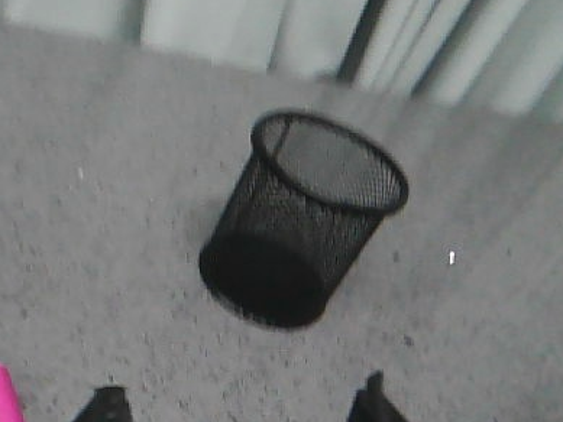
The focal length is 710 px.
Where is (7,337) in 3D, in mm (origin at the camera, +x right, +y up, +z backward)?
(-125, -58, -318)

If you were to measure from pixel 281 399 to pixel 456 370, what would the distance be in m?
0.13

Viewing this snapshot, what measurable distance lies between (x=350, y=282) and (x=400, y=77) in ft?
1.29

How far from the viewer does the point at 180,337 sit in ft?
1.18

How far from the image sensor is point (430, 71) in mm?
807

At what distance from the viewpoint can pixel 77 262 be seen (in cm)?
37.0

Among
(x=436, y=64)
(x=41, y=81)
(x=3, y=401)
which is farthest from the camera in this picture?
(x=436, y=64)

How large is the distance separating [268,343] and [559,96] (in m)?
0.65

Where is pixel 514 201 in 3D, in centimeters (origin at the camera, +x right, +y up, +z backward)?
(20.4, 0.8, -64.3)

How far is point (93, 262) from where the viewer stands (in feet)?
1.23

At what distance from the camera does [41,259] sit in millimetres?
362

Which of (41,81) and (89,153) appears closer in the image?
(89,153)

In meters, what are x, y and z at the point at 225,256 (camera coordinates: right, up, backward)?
(-0.031, -0.025, -0.394)

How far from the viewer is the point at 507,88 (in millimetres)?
848

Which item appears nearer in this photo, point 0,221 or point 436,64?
point 0,221

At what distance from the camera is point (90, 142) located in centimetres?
45.8

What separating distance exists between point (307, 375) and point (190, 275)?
0.09m

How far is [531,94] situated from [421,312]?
50.1 centimetres

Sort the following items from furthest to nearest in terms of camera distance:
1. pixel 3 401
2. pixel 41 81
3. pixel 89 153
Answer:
1. pixel 41 81
2. pixel 89 153
3. pixel 3 401

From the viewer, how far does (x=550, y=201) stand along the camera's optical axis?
2.209 feet

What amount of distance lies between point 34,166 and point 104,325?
12.4 cm

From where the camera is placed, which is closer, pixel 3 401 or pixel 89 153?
pixel 3 401

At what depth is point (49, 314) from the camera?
0.34 meters
